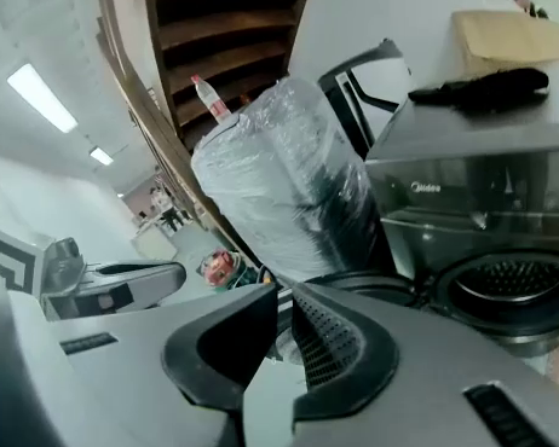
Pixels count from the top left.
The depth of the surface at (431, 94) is 31 cm.
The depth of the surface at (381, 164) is 27 cm.
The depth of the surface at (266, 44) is 104 cm.
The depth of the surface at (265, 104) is 47 cm.
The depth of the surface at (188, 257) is 289 cm.
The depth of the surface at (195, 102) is 105 cm.
